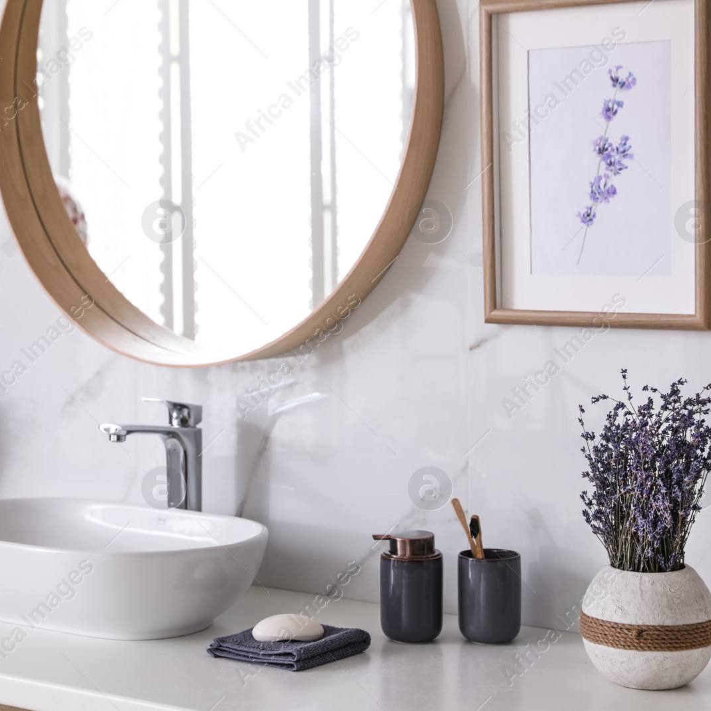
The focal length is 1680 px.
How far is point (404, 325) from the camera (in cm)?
204.0
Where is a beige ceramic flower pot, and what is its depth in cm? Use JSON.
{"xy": [649, 627], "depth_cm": 173.8}
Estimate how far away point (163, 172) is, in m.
2.257
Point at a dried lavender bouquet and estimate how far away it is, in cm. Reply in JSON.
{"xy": [652, 472], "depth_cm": 175.6}
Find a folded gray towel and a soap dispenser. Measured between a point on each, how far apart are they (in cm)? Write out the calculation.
Folded gray towel: at (293, 650), depth ≈ 184.1 cm
Soap dispenser: at (410, 586), depth ≈ 191.4 cm
Offset across the image ≈ 14.6 cm
Depth offset = 191.4 - 184.1 = 7.3 cm
Total distance = √(offset across the image² + depth offset²) = √(14.6² + 7.3²) = 16.3 cm
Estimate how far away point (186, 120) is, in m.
2.238
